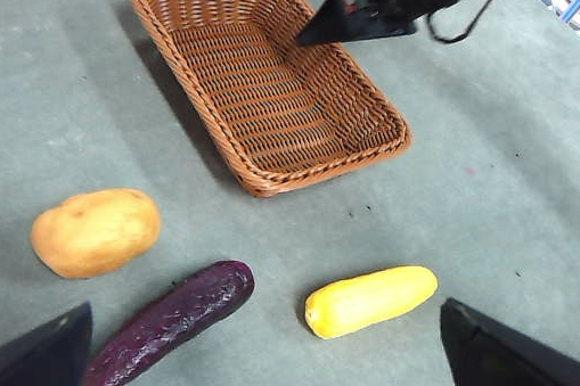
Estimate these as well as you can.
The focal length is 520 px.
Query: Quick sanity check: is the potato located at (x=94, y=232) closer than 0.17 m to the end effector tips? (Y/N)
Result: N
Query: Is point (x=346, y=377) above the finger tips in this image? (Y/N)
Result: N
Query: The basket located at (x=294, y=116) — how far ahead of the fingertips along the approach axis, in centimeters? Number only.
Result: 44.8
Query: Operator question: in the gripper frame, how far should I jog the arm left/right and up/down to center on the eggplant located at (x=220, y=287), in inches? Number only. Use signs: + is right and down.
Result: [-1.4, 4.4]
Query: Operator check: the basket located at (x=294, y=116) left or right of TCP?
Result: right
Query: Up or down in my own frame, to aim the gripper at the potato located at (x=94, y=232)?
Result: down
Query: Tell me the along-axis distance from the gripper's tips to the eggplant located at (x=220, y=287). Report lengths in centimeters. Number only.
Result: 22.2
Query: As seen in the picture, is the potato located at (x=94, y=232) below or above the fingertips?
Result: above
